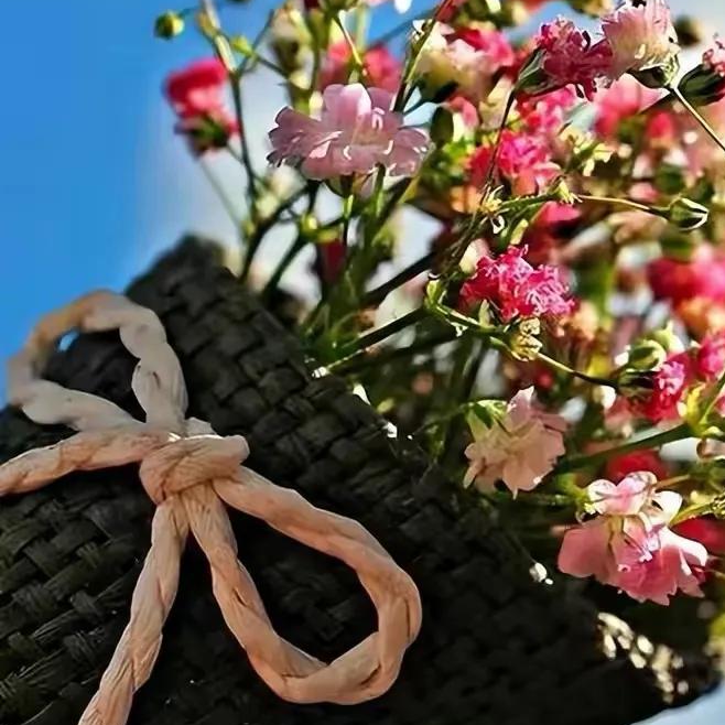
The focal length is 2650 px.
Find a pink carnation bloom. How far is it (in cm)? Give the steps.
Pixel: (348, 136)
Edges: (269, 136), (429, 140)
Apparent size = √((429 − 269)² + (140 − 136)²) = 160 px
Real size ≈ 1.1 cm
Depth = focal length × real size ÷ apparent size = 2650 × 1.1 ÷ 160 = 18.2 cm
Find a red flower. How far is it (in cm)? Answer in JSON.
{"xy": [518, 288], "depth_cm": 17.6}
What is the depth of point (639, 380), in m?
0.186
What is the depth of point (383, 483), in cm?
17.8
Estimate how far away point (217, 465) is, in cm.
17.6
